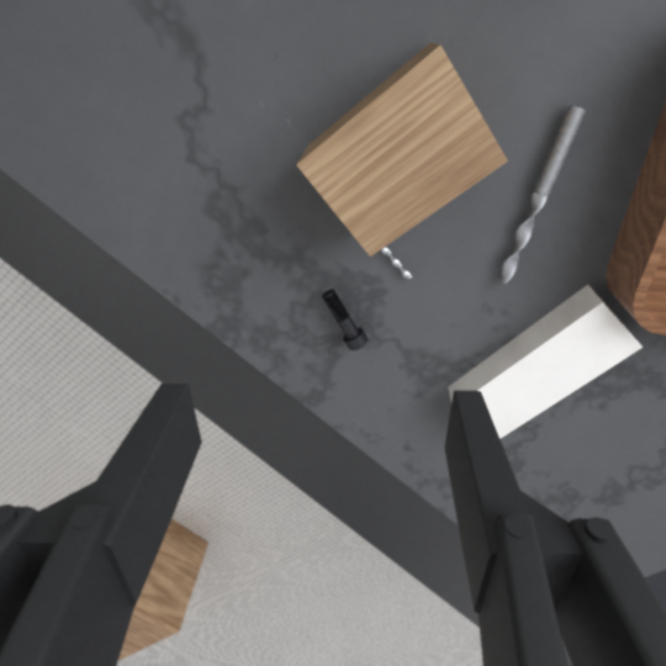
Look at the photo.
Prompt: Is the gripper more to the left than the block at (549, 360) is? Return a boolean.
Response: True

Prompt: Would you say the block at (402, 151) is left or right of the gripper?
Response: right

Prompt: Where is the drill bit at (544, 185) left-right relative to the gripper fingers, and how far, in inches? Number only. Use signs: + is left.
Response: -3.7

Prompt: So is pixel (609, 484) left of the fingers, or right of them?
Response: right

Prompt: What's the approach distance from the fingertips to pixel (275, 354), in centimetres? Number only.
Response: 13.3

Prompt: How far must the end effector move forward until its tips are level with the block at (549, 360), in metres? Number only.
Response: 0.111

